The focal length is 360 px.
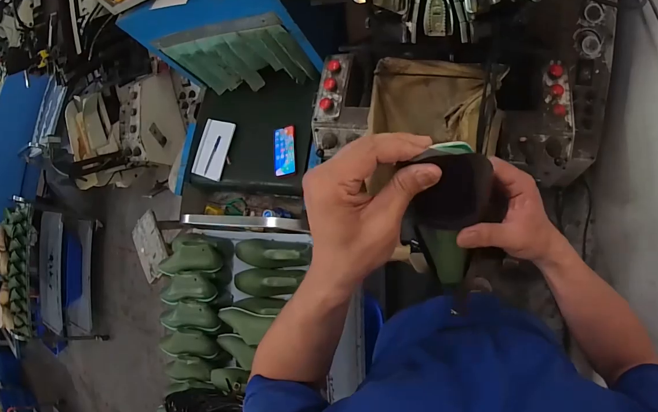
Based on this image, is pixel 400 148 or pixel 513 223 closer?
pixel 400 148

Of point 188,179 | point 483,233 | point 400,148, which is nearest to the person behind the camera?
point 400,148

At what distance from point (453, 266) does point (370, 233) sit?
13.2cm

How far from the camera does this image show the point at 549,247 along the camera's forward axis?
1.086ft

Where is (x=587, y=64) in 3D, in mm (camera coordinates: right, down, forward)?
(758, -432, 802)

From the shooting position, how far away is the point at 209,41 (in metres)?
0.961

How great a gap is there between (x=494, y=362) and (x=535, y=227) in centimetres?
15.1

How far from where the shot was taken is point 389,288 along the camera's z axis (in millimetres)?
1463

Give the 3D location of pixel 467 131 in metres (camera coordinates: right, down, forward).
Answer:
(0.295, -0.160, 0.715)

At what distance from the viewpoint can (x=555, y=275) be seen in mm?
340

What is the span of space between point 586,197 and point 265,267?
142.2 centimetres

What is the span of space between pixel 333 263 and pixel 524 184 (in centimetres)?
21.3

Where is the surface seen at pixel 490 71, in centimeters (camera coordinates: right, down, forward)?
(32.2, -27.8, 64.0)

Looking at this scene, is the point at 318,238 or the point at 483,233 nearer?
the point at 318,238

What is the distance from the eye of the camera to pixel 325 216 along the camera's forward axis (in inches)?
10.79

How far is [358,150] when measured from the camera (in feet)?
0.864

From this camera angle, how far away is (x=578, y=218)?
1.323 meters

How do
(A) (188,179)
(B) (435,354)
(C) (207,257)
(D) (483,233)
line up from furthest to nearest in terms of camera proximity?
(A) (188,179)
(C) (207,257)
(B) (435,354)
(D) (483,233)

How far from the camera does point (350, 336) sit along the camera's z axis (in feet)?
3.760

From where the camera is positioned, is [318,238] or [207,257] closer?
[318,238]

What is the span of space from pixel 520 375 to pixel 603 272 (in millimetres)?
1197

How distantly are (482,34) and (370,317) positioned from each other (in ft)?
3.222

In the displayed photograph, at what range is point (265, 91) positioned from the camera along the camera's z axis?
1202mm
